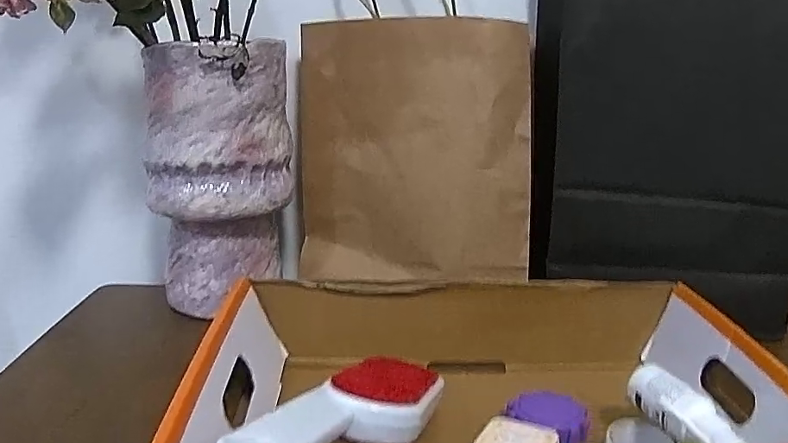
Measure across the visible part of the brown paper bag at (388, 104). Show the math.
True size ≈ 20.5 cm
Opposite edges: (299, 104), (529, 104)
Apparent size = 529 − 299 = 230 px
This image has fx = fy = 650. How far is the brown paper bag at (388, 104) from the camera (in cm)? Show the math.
Distance = focal length × true size / apparent size = 650 × 20.5 / 230 = 57.9 cm
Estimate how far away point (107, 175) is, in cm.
63.7
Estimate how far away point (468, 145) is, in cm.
53.2
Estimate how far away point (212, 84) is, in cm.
47.7
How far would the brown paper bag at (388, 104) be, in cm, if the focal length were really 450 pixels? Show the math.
Distance = focal length × true size / apparent size = 450 × 20.5 / 230 = 40.1 cm
